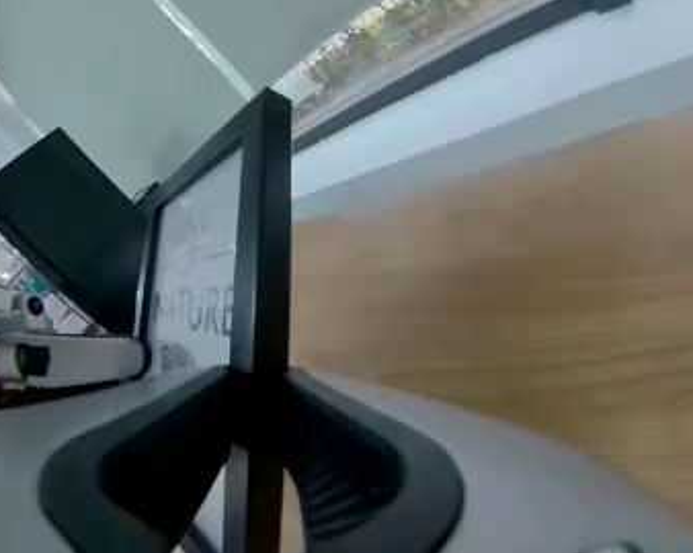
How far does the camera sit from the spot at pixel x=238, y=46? Looks like 62 centimetres.
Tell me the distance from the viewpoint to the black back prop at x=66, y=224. 70 centimetres from the camera.
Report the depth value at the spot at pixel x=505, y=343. Approximately 20 centimetres.
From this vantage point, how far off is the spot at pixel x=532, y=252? Estimated at 22 centimetres.
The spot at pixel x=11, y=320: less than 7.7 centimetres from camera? No.
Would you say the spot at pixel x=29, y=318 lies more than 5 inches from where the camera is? Yes.
